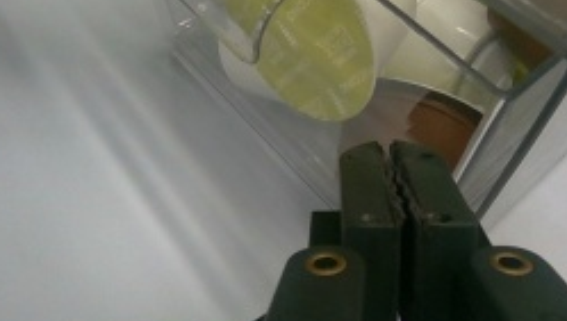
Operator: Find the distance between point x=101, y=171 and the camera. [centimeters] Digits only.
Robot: 19.1
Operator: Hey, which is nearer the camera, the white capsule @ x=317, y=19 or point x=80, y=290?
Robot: white capsule @ x=317, y=19
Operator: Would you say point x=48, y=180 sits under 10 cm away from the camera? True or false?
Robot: false
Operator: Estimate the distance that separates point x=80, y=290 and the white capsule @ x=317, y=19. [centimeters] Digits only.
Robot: 12.1
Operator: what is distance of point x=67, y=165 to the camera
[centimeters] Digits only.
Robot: 19.3
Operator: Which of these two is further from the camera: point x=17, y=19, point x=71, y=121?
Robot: point x=17, y=19
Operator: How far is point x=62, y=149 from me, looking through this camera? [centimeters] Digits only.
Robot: 19.7
